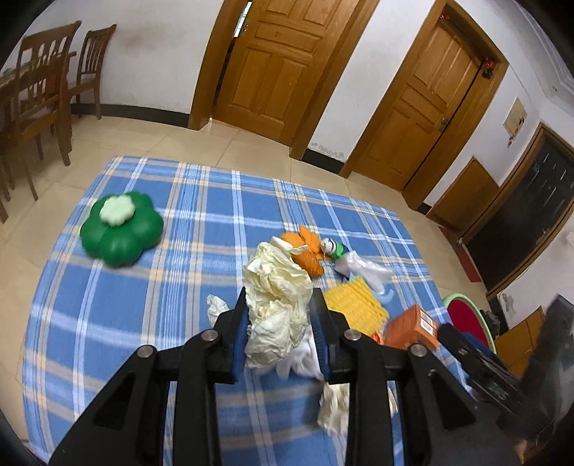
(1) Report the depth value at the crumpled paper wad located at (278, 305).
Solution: about 0.10 meters
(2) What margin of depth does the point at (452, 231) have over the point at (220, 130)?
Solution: about 0.49 meters
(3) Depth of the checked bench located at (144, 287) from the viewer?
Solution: about 0.17 meters
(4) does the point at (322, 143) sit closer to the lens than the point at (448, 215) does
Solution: yes
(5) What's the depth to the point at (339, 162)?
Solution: about 1.74 meters
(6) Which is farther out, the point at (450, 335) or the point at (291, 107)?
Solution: the point at (291, 107)
